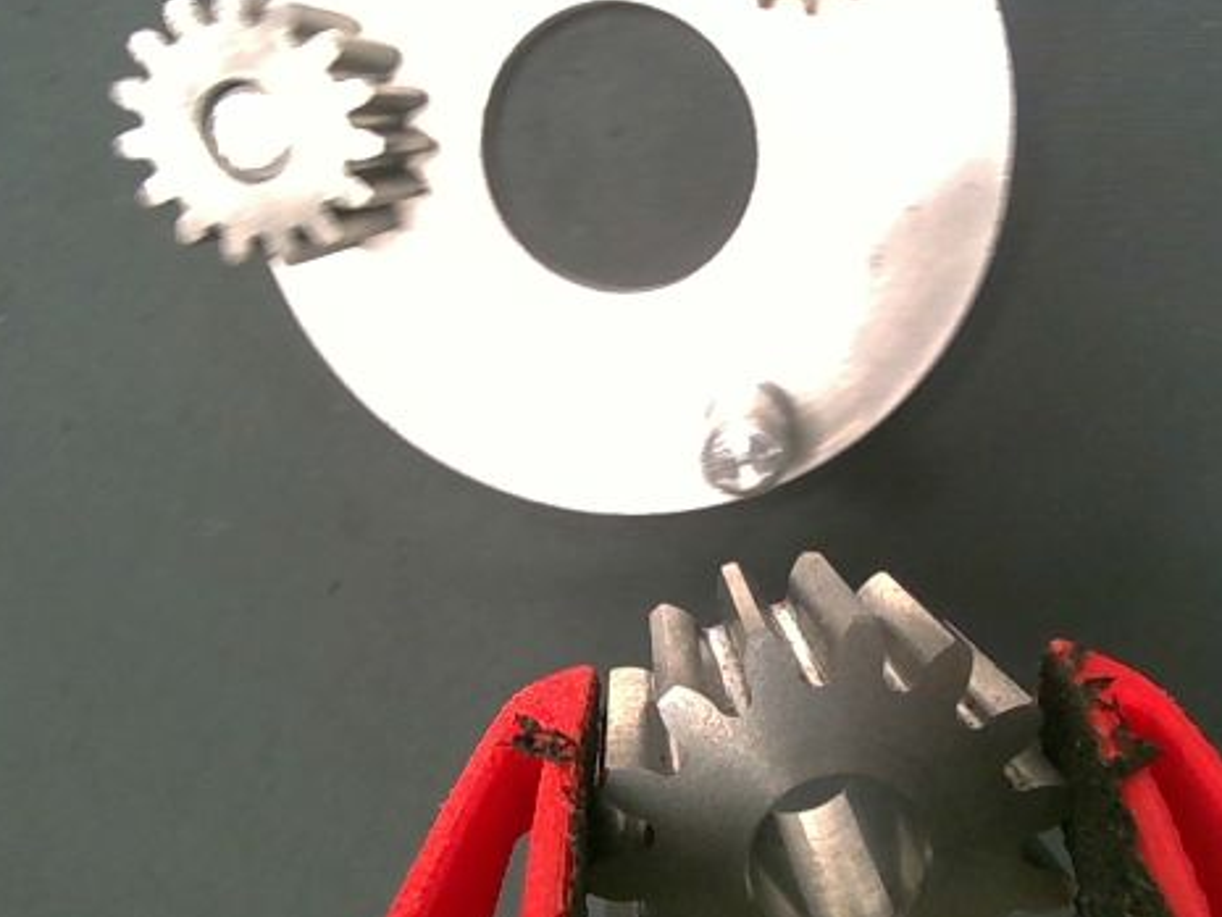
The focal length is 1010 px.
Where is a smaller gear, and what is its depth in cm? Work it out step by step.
Location: (282, 143)
Endpoints: (233, 258), (306, 8)
Apparent size = sqrt((306 - 233)**2 + (258 - 8)**2) = 260 px
Physical size ~ 4.0 cm
Distance from the camera = focal length * physical size / apparent size = 1010 * 4.0 / 260 = 15.5 cm
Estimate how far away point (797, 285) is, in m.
0.183
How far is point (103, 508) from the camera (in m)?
0.205
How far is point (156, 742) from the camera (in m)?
0.216
